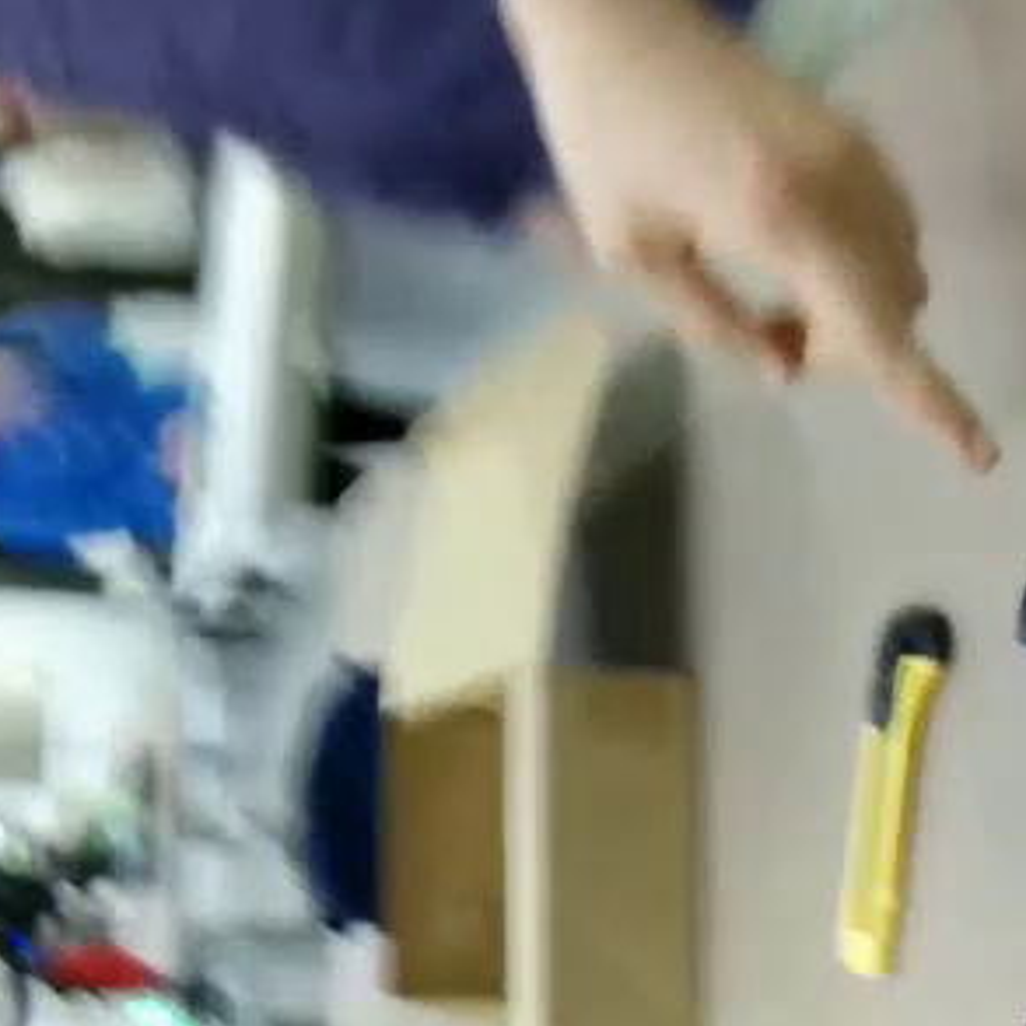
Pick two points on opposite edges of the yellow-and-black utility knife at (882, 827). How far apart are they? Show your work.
Actual size ≈ 14.5 cm
Edge pixels: (858, 970), (920, 608)
Size in pixels = √((920 - 858)² + (970 - 608)²) = 367 px
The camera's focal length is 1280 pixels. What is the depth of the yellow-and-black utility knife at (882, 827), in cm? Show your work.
Distance = focal length · actual size / size in pixels = 1280 · 14.5 / 367 = 50.6 cm
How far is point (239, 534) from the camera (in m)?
1.949
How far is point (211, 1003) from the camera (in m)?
2.367
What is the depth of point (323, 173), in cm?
70.5
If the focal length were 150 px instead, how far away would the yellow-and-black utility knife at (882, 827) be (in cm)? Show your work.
Distance = focal length · actual size / size in pixels = 150 · 14.5 / 367 = 5.9 cm
